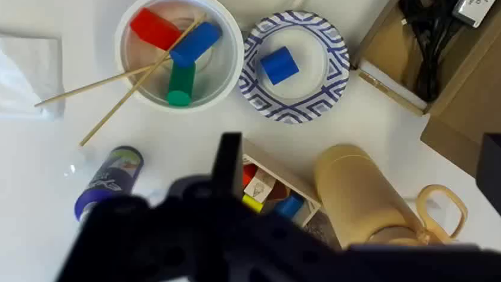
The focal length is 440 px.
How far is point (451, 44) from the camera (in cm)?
62.5
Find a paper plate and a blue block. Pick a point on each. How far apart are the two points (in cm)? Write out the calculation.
Paper plate: at (296, 100), depth ~ 61.8 cm
Blue block: at (277, 63), depth ~ 58.3 cm
Gap across the image ~ 5.6 cm
Depth gap = 61.8 - 58.3 = 3.5 cm
Distance = sqrt(gap across the image**2 + depth gap**2) = sqrt(5.6**2 + 3.5**2) = 6.6 cm
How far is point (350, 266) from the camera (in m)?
0.080
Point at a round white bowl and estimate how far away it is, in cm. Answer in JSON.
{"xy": [180, 4], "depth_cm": 54.9}
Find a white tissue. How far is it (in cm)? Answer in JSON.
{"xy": [4, 67], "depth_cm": 54.7}
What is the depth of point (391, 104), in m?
0.641
